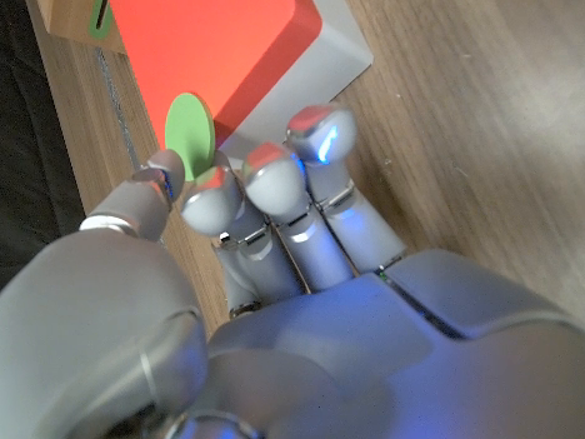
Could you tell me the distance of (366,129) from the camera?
0.607 ft

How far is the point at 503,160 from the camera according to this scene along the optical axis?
0.152 metres

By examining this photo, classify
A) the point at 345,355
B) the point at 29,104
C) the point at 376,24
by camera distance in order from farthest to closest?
1. the point at 29,104
2. the point at 376,24
3. the point at 345,355

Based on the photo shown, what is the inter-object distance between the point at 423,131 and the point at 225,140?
11.4cm

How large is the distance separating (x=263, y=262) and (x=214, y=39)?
0.114 meters

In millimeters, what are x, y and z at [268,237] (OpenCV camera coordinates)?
(-9, 6, 100)

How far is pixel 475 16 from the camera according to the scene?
15.1 cm

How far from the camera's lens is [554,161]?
0.468 ft

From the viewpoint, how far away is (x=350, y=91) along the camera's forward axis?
18.8 centimetres

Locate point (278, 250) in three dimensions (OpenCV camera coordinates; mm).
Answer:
(-6, 11, 101)

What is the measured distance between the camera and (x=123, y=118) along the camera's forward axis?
0.372 meters

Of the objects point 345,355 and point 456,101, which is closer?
point 345,355

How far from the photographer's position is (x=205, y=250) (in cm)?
30.1

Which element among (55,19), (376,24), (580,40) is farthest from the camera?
(55,19)

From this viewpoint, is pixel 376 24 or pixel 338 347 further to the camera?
pixel 376 24

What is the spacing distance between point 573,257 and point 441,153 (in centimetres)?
6.8

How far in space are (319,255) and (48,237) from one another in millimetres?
603

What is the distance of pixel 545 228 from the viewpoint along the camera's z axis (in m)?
0.147

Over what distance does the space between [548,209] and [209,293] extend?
0.277 m

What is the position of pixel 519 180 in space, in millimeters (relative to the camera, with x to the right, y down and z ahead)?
(105, -16, 150)

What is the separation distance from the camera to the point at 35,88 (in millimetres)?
531

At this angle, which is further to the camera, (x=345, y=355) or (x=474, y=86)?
(x=474, y=86)
